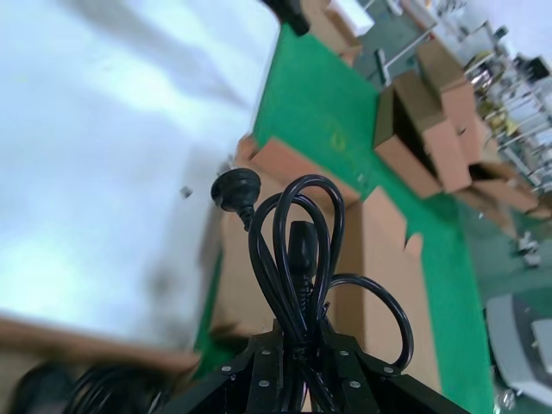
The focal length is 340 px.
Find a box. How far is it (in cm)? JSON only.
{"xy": [398, 144], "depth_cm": 69.4}
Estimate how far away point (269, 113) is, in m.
0.555
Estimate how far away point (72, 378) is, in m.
0.230
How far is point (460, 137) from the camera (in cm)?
65.3
